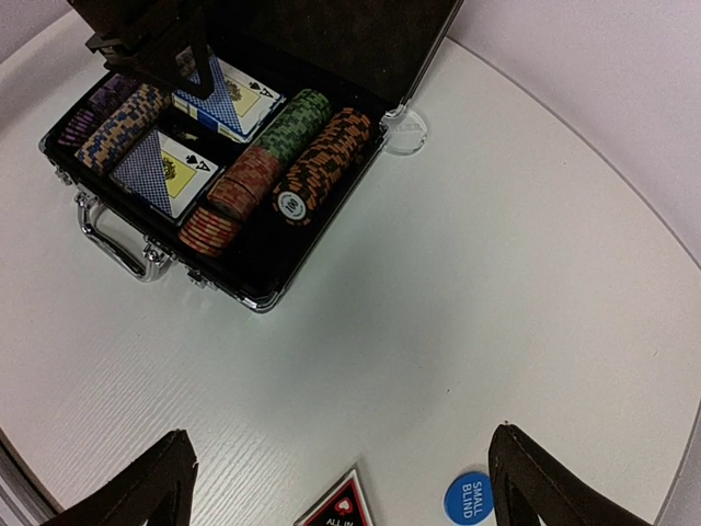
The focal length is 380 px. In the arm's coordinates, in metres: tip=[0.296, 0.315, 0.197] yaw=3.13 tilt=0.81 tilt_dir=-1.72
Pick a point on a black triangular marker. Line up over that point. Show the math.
Black triangular marker: at (342, 509)
Where the gripper would land: (305, 414)
Offset right in the image ≈ 0.027 m
Offset up in the image ≈ -0.080 m
Image right, in the arm's axes = (cos(yaw), sin(yaw)) = (cos(3.13), sin(3.13)) = (-1.000, 0.012)
Image up, in the arm's axes = (-sin(yaw), cos(yaw)) = (-0.012, -1.000)
Move = offset right × image right + offset up × image up = 0.027 × (-1.000, 0.012) + (-0.080) × (-0.012, -1.000) = (-0.026, 0.080) m
Goal = tip + move = (0.296, 0.315) + (-0.026, 0.080) = (0.270, 0.395) m
Length of the move = √((-0.026)² + 0.080²) = 0.084 m
Lined up to begin with (within 0.02 m)? 0.084 ≥ 0.02, so no
